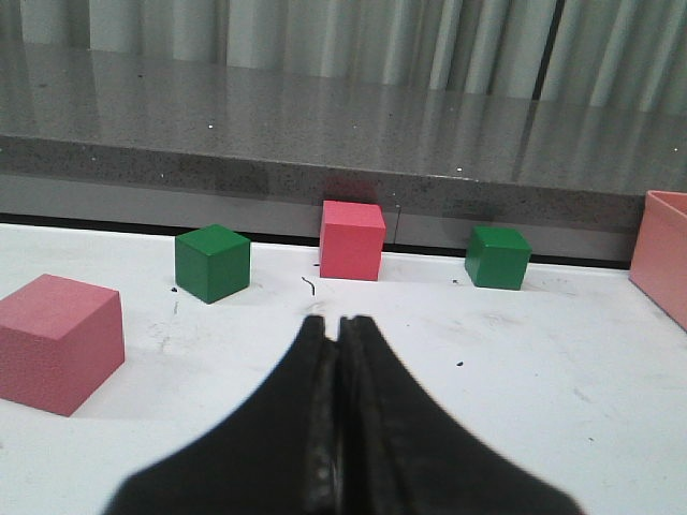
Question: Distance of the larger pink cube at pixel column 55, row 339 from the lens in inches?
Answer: 12

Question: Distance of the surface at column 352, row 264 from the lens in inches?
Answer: 20

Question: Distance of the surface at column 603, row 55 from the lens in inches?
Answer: 45

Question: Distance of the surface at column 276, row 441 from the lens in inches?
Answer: 3

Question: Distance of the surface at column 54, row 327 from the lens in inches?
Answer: 12

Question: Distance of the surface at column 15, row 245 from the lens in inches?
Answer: 20

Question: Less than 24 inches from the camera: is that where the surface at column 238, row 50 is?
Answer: no

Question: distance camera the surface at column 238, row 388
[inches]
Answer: 14

